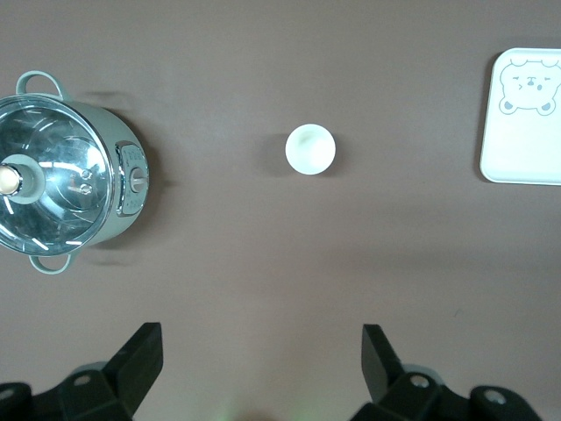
Which is the far one, the point at 379,337 or the point at 391,87?
The point at 391,87
Depth reading at the point at 237,120? A rough figure will do. Spell it out.
Six hundred seven millimetres
how far is it the point at 311,326 to the point at 141,176
A rough figure will do. Spell it out.
Four hundred fifteen millimetres
camera to the point at 141,176 distance pls
A rough figure will do. Spell it out.
Five hundred fifty-nine millimetres
Estimate depth: the point at 97,338. A rough figure will do. Spell it out.
Six hundred eighty-nine millimetres
How far off is the point at 311,326 from whoever took this picture? A rough figure will do. Spell it out.
Six hundred sixty-one millimetres
Find the distance between the point at 328,327 and the camera. A rough figure will do. Spell it out.
Six hundred fifty-nine millimetres
What's the length of the vector from the point at 328,327 to the point at 379,337? A rough figure will do. Spell it out.
Five hundred fifty-two millimetres
